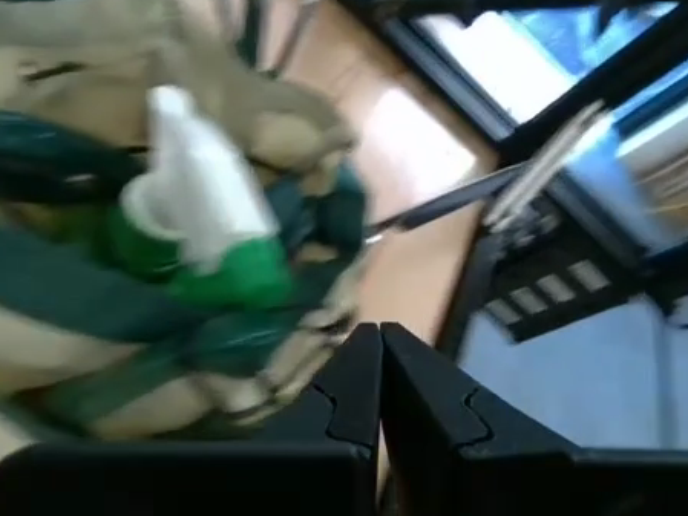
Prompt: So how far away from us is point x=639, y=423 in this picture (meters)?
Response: 2.07 m

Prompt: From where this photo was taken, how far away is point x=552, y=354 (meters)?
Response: 1.93 m

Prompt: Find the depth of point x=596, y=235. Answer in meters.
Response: 0.59 m

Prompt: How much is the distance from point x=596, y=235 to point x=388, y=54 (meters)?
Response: 0.32 m

